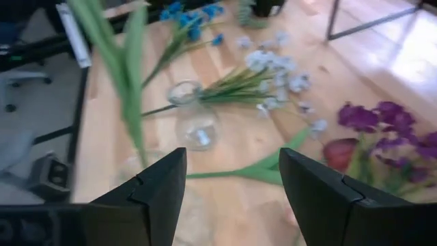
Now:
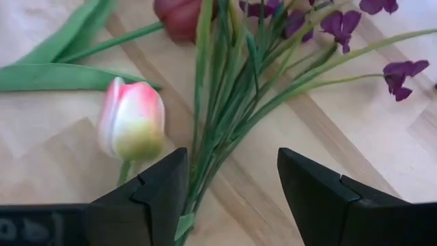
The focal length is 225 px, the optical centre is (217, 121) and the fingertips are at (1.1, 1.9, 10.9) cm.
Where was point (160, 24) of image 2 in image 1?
[324, 159]
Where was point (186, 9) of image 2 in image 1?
[342, 157]
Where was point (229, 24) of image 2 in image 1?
[368, 168]
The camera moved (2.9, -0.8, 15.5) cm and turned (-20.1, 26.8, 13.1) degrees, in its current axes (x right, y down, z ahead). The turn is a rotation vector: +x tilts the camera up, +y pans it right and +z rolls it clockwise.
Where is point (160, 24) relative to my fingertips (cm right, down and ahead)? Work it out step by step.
Same point in image 1: (324, 159)
Lens distortion: small
With the camera's turn undone = (324, 159) rotated by (20.1, -26.8, -13.1) degrees = (209, 67)
Parallax in x = 209 - 160 = 49 px
Pixels from centre = 209 - 217 = -8 px
Depth = (focal length · move right - pixels from centre · move ahead) / parallax = (225 · 2.9 - (-8) · 15.5) / 49 = (652.5 - (-124)) / 49 = 776.5 / 49 = 15.8 cm
Right of the camera = (x - centre x) · depth / focal length = (160 - 217) · 15.8 / 225 = -4.0 cm
Down from the camera = (y - centre y) · depth / focal length = (24 - 121) · 15.8 / 225 = -6.8 cm
Offset = (right, down, depth) - fingertips = (-4.0, -6.8, 15.8) - (1.1, 1.9, 10.9) = (-5.1, -8.7, 4.9) cm
Between the fingers? no
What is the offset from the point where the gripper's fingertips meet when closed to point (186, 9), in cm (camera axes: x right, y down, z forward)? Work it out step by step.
Same point in image 1: (342, 157)
Lens distortion: small
With the camera's turn undone = (342, 157) rotated by (20.1, -26.8, -13.1) degrees = (223, 62)
Parallax in y = 62 - 9 = 53 px
Pixels from centre = 62 - 121 = -59 px
Depth = (focal length · move down - pixels from centre · move ahead) / parallax = (225 · (-0.8) - (-59) · 15.5) / 53 = (-180 - (-914.5)) / 53 = 734.5 / 53 = 13.9 cm
Right of the camera = (x - centre x) · depth / focal length = (186 - 217) · 13.9 / 225 = -1.9 cm
Down from the camera = (y - centre y) · depth / focal length = (9 - 121) · 13.9 / 225 = -6.9 cm
Offset = (right, down, depth) - fingertips = (-1.9, -6.9, 13.9) - (1.1, 1.9, 10.9) = (-3.0, -8.8, 3.0) cm
Between the fingers? no
